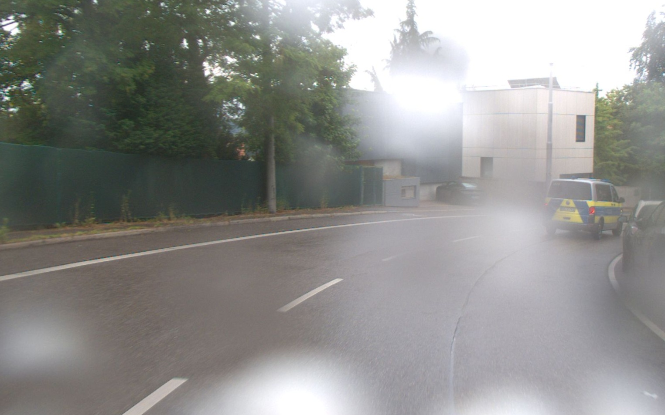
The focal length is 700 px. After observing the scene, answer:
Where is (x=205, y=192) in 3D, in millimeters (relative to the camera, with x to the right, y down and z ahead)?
(-3993, -445, 22348)

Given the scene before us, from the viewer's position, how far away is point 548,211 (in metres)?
23.8

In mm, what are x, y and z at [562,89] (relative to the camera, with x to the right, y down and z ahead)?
(15662, -7672, 47137)

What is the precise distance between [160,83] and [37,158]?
16.2ft

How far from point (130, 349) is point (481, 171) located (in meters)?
45.0

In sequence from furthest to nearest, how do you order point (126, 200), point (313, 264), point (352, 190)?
point (352, 190) → point (126, 200) → point (313, 264)

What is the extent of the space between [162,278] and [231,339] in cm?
404

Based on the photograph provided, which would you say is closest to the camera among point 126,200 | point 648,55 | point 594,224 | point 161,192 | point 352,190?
point 126,200

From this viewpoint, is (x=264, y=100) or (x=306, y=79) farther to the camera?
(x=306, y=79)

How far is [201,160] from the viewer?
72.5 feet

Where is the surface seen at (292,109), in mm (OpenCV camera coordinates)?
(-1318, -3086, 23271)

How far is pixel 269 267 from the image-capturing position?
1206 cm

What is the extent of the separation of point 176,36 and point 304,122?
6.03 metres

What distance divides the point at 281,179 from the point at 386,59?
134 feet

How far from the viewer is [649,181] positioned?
173 ft

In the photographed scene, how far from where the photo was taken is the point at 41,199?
52.4 ft

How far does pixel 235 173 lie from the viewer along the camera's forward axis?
78.0 feet

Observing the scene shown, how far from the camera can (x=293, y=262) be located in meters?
13.0

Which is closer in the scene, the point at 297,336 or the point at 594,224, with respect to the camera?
the point at 297,336

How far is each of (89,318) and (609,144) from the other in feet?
169

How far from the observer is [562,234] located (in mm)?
24374

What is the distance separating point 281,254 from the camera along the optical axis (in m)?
14.1

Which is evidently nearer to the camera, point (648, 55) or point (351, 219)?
point (351, 219)
